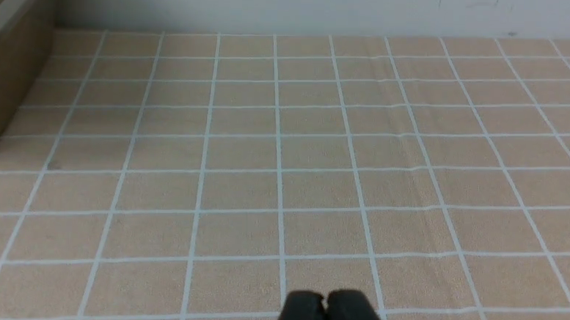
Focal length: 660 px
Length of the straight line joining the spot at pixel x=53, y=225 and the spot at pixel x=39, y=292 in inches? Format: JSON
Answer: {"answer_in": 2.0}
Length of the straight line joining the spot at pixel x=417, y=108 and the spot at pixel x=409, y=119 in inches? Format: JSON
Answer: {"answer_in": 0.7}
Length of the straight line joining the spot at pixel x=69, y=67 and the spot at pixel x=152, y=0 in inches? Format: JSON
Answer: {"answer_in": 3.9}
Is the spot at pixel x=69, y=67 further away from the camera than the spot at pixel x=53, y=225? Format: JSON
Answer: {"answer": true}
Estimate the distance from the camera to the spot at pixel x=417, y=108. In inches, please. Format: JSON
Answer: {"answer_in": 19.0}
